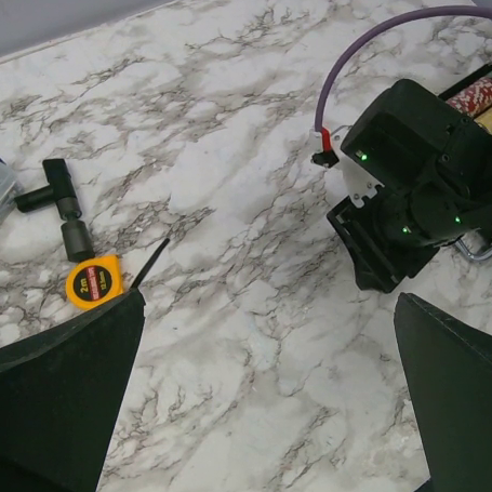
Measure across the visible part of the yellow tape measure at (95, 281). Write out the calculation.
Actual span ≈ 5.6 cm
Opposite edges: (67, 292), (120, 273)
Apparent span = √((120 − 67)² + (292 − 273)²) = 56 px
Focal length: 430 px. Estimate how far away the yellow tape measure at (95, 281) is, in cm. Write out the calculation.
Depth = focal length × actual span / apparent span = 430 × 5.6 / 56 = 43.0 cm
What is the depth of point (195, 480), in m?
0.410
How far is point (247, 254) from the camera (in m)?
0.497
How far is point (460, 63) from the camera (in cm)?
64.1
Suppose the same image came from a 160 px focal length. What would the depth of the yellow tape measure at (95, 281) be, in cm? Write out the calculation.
Depth = focal length × actual span / apparent span = 160 × 5.6 / 56 = 16.0 cm
